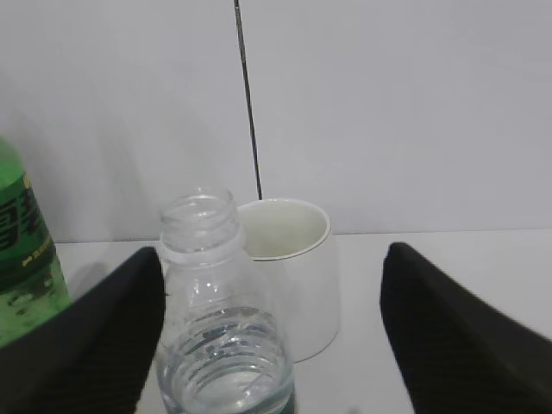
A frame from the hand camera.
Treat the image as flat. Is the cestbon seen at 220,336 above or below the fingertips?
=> The cestbon seen at 220,336 appears below the fingertips in the image.
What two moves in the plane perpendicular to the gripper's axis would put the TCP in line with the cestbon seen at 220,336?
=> The gripper should go 2.1 cm to the left and 4.7 cm down.
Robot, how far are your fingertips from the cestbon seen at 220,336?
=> About 5.9 cm from the cestbon seen at 220,336.
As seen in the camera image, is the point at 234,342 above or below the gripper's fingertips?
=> The point at 234,342 appears below the gripper's fingertips in the camera image.
